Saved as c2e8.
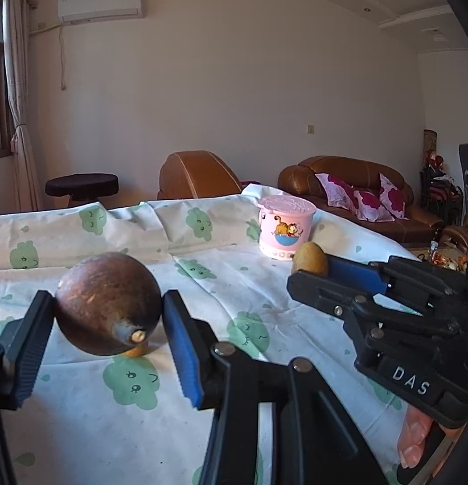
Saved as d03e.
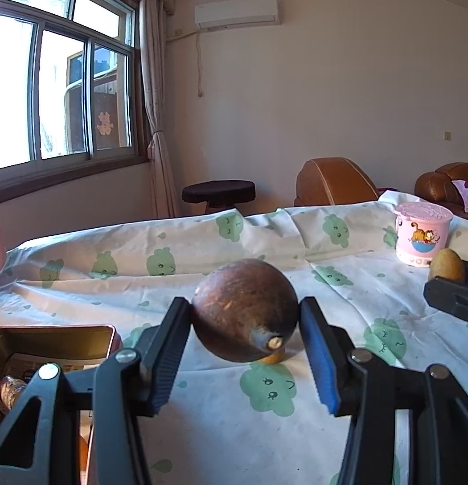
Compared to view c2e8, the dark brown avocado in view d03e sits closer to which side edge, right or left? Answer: Right.
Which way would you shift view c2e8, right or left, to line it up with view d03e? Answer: Right.
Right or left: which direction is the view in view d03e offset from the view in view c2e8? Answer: Left.
